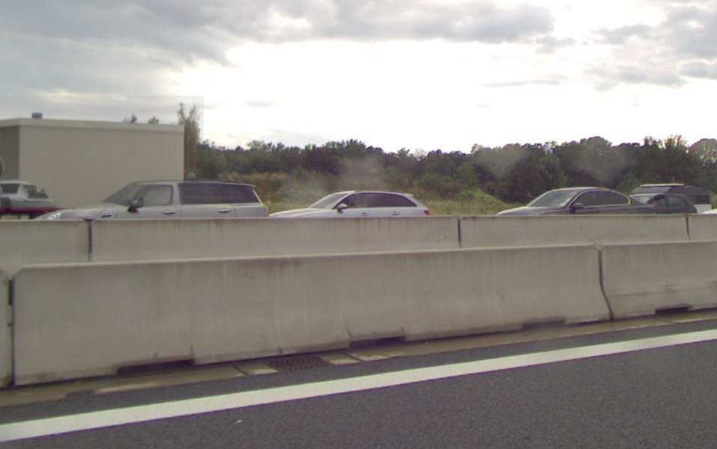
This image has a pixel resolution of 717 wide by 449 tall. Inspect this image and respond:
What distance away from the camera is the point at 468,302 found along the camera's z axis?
7.44m

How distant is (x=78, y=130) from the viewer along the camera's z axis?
22724 millimetres

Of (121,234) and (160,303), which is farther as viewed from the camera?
(121,234)

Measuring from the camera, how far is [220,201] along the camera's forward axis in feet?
43.2

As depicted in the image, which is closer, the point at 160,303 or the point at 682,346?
the point at 160,303

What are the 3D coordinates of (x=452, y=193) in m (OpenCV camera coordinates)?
(8.81, -2.79, 67.92)

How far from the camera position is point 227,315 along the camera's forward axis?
247 inches

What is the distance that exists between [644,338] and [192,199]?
27.0 feet

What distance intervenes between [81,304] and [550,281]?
4.78 meters

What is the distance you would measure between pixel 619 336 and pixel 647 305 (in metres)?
1.80

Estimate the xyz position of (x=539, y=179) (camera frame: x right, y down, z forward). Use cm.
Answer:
(1765, -418, 7081)

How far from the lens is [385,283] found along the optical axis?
7031mm

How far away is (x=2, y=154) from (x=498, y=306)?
581 inches

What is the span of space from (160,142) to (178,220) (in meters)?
14.1

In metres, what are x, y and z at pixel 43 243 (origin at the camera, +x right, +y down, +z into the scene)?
(-4.06, 0.23, 9.71)

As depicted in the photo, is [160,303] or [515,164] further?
[515,164]

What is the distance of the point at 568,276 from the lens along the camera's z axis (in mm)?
8162

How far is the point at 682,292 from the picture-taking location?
8.88m

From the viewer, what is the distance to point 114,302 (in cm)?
586

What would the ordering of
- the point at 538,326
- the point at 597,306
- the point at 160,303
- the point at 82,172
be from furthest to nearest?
1. the point at 82,172
2. the point at 597,306
3. the point at 538,326
4. the point at 160,303

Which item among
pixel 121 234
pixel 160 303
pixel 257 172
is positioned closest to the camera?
pixel 160 303

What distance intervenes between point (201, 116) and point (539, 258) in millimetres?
18221

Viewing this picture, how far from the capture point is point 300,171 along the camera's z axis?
6414 cm
